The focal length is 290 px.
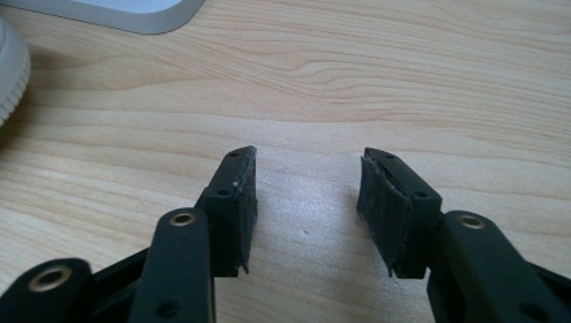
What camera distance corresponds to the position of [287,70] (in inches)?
5.71

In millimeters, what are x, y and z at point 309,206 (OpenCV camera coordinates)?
(9, 17, 110)

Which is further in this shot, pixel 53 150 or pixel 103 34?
pixel 103 34

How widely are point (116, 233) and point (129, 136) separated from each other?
0.042 m

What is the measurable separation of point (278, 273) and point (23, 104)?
13.8cm

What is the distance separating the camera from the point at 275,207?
0.109 meters

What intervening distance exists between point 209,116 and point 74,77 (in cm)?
7.2

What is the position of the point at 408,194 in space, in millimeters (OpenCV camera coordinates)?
(29, 8, 68)

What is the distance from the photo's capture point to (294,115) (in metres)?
0.131

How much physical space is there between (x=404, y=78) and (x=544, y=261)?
9.2 cm

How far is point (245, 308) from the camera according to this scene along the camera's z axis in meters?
0.092

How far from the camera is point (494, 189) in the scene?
11.5 cm

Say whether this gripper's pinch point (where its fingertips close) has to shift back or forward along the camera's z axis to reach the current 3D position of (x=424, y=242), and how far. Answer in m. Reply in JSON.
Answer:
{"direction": "back", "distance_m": 0.043}

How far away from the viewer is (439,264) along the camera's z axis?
6.6cm

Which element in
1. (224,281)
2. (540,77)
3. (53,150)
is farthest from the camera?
(540,77)

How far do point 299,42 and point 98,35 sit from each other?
0.355 ft

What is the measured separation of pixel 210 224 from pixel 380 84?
4.31 inches

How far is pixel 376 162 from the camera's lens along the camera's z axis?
0.284ft

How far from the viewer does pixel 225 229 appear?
0.070 m

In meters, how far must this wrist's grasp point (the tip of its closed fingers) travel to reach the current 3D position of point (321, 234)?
0.022

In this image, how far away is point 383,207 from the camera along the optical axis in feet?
0.261

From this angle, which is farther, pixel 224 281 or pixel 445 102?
pixel 445 102

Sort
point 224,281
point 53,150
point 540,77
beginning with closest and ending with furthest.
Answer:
1. point 224,281
2. point 53,150
3. point 540,77

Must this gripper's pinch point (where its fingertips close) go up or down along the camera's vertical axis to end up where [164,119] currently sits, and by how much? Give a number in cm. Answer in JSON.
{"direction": "up", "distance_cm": 2.5}

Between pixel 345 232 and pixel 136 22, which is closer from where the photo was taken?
pixel 345 232

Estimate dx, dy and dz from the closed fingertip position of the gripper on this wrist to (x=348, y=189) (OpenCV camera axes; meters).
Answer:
(0.016, 0.004, 0.001)

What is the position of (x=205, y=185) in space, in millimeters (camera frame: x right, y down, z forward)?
(-31, 9, 113)
